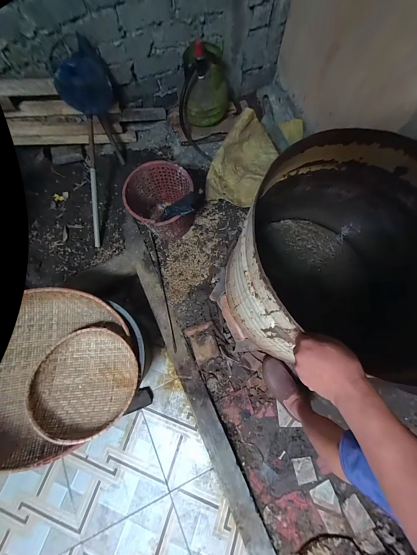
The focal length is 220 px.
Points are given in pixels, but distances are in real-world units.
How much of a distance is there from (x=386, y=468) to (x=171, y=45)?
145.3 cm

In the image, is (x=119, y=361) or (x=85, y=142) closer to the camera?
(x=119, y=361)

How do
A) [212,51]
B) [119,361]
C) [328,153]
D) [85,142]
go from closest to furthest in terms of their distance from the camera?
[328,153], [119,361], [212,51], [85,142]

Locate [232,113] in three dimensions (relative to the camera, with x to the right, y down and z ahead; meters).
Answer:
(0.137, -0.942, 1.238)

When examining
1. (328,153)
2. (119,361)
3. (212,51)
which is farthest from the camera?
(212,51)

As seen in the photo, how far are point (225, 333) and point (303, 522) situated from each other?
0.736m

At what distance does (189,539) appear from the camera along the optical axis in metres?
0.881

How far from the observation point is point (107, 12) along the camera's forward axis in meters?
0.799

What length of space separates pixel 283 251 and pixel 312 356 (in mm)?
603

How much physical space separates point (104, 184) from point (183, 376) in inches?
42.22

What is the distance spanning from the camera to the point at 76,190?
3.825 ft

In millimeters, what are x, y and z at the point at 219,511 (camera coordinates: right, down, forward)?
(45, 980, 904)

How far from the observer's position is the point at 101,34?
856 millimetres

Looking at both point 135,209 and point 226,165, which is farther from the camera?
point 226,165

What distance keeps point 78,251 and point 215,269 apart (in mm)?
700

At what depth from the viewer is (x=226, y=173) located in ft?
3.801

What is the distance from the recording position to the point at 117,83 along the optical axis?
105.6 centimetres

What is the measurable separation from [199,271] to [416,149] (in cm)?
80.8

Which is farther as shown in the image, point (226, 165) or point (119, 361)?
point (226, 165)

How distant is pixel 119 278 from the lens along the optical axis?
3.834ft

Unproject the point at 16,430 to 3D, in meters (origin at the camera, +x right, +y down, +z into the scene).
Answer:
(-0.610, 0.487, 0.688)

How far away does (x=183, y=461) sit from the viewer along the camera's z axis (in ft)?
3.157

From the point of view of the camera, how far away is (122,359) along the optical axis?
33.05 inches
